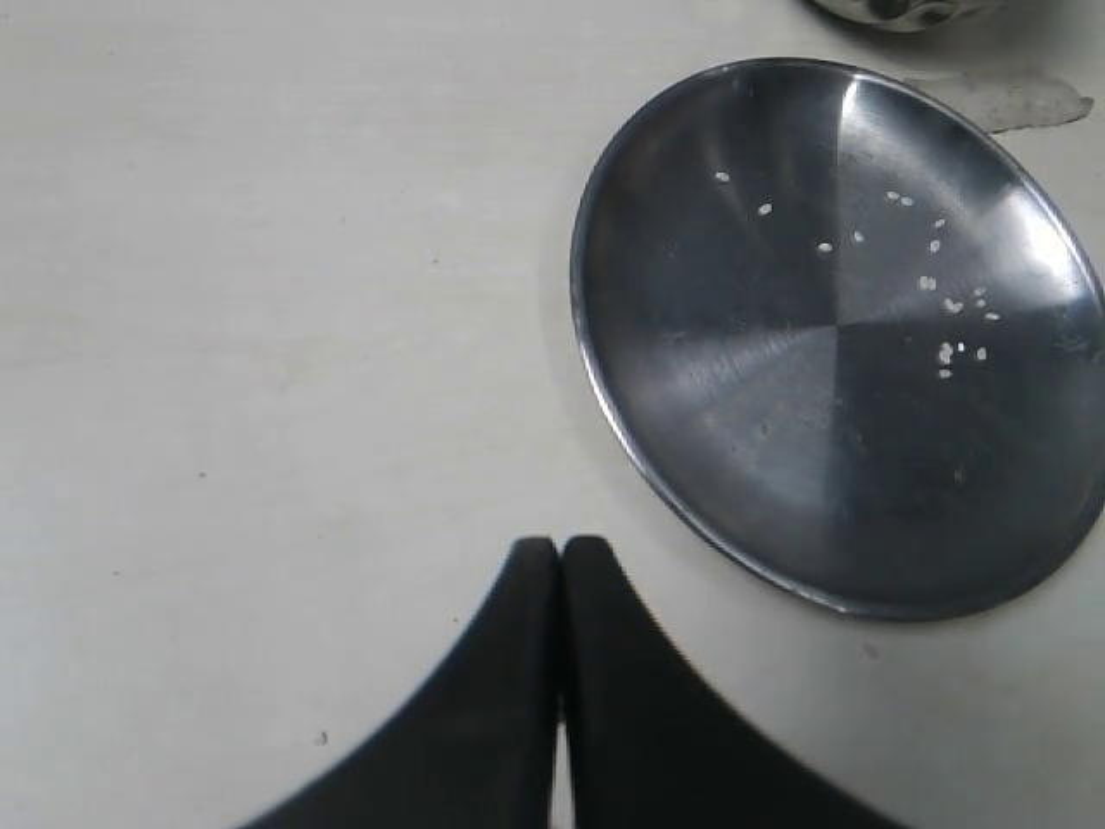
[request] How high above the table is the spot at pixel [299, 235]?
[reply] 0.0 cm
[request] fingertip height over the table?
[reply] 12.3 cm
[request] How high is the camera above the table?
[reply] 24.2 cm
